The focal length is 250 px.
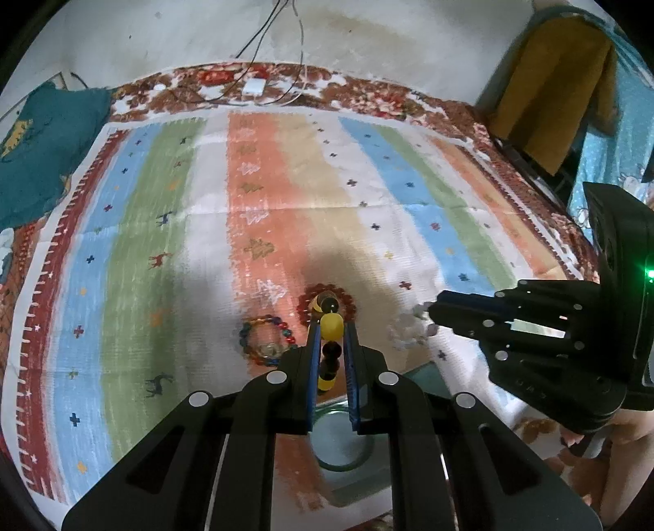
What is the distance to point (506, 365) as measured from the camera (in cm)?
9.7

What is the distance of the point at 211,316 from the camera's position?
25.8 centimetres

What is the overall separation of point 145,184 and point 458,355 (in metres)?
0.581

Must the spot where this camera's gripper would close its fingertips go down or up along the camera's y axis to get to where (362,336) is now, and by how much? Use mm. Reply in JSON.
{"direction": "down", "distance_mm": 45}

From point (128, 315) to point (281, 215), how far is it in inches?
10.44

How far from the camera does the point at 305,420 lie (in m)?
0.062

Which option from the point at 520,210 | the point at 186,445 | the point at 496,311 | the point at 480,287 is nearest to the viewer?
the point at 186,445

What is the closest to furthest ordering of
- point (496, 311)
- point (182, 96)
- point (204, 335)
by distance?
point (496, 311) → point (204, 335) → point (182, 96)

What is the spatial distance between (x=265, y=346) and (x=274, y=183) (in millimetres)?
286

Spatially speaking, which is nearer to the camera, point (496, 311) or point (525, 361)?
point (525, 361)

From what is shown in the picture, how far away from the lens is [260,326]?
0.269 metres

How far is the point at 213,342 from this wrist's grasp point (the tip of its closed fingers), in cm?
17.4

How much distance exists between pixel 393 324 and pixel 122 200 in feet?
1.585

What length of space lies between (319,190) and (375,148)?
268mm

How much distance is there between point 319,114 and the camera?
2.098 feet

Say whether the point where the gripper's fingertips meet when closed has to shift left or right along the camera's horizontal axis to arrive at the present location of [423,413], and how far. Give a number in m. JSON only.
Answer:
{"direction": "right", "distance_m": 0.026}

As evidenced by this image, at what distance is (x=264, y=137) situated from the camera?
50.0 cm

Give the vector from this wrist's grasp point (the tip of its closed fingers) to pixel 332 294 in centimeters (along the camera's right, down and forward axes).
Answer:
(0.1, -0.4, 18.6)

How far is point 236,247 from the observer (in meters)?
0.321

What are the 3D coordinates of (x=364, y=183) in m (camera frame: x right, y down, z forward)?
(0.065, -0.172, 0.477)

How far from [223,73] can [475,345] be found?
3.514 ft

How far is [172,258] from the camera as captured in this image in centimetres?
28.4

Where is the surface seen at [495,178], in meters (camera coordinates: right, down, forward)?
(0.635, -0.356, 0.777)

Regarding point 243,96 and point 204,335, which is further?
point 243,96

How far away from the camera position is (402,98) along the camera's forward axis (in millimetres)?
853

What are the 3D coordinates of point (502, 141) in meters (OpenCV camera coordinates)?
(0.871, -0.659, 0.940)

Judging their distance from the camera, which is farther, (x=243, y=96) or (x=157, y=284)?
(x=243, y=96)
